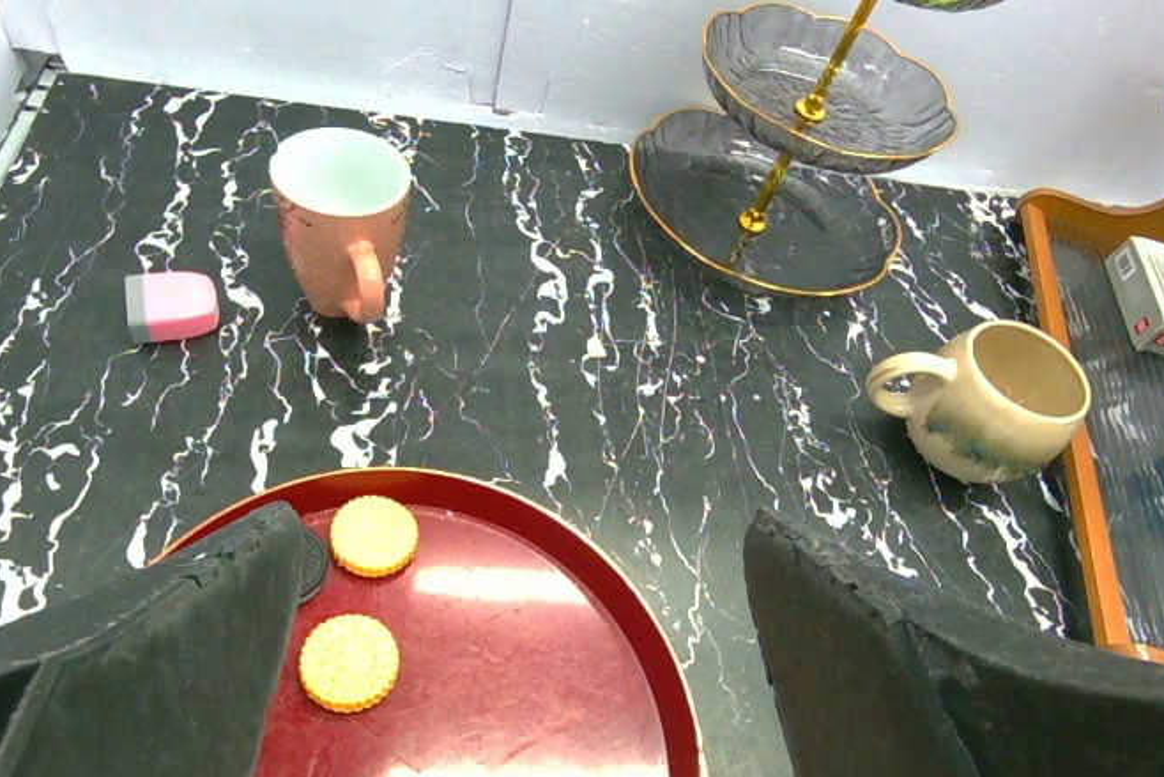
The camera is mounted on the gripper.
Prompt: For a two-finger grasp, how wide is the pink-sided mug @ [340, 176] (cm)? Answer in a sentence.
Response: The physical width of the pink-sided mug @ [340, 176] comes out to 7.2 cm.

Prompt: What does the beige mug @ [991, 407] measure across (cm)? Answer in a sentence.
Response: To grasp the beige mug @ [991, 407], the gripper must open about 11.5 cm.

Prompt: Pick the farther one: the beige mug @ [991, 407] or the red tray @ [528, 738]. Answer in a sentence.
Response: Between the beige mug @ [991, 407] and the red tray @ [528, 738], the object deeper in the scene is the beige mug.

Prompt: Give an estimate of the overall length of the pink-sided mug @ [340, 176]. Report lengths in cm. Answer in a sentence.
Response: A ruler laid along the pink-sided mug @ [340, 176] would read about 11.6 cm.

Prompt: Quick check: how far is the red tray @ [528, 738] from the pink-sided mug @ [340, 176] (cm)? Answer in a sentence.
Response: A string stretched from the red tray @ [528, 738] to the pink-sided mug @ [340, 176] would measure 33.6 cm.

